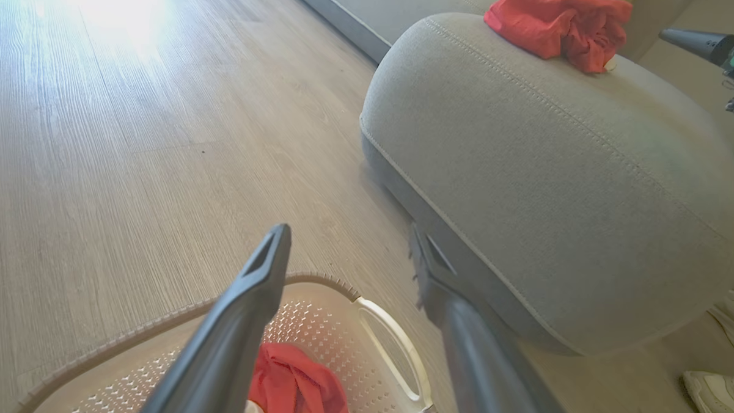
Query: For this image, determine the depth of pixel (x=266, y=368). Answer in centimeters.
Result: 31.0
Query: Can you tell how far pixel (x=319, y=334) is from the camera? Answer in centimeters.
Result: 35.3
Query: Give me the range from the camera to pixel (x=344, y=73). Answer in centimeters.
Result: 99.2
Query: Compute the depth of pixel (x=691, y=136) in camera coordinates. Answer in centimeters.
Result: 35.9
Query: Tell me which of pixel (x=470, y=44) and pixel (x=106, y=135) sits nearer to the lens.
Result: pixel (x=470, y=44)
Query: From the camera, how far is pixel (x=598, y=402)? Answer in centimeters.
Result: 51.7
